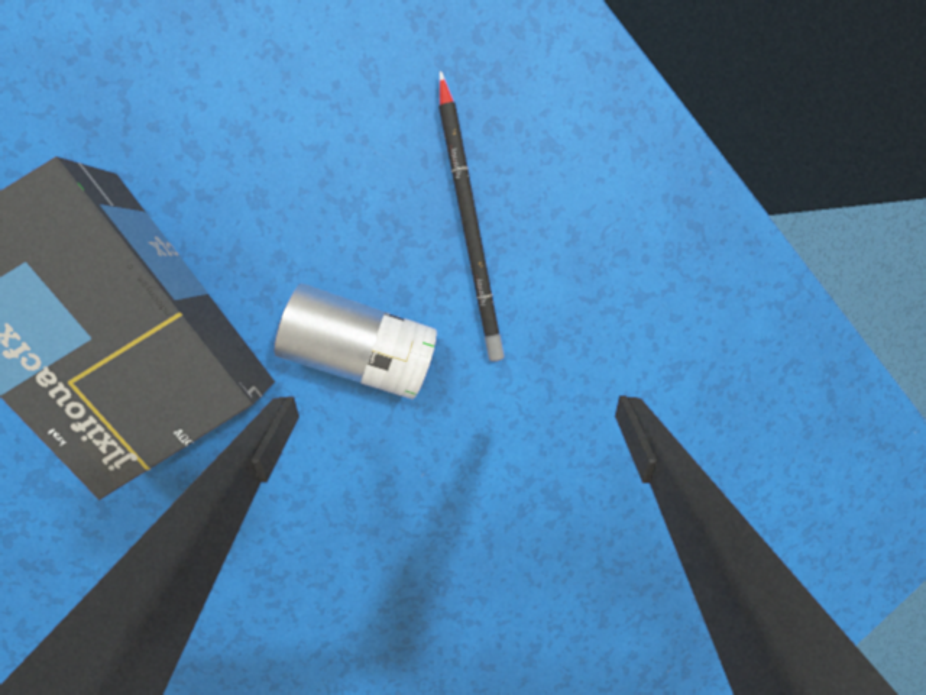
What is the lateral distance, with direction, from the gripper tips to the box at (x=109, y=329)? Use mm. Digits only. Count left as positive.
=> +129
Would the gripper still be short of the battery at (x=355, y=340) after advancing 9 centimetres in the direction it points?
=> Nope
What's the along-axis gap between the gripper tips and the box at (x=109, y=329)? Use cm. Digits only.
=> 2.9
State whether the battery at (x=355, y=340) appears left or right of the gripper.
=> left
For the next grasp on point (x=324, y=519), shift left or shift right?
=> left
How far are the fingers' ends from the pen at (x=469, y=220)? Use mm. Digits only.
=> 94
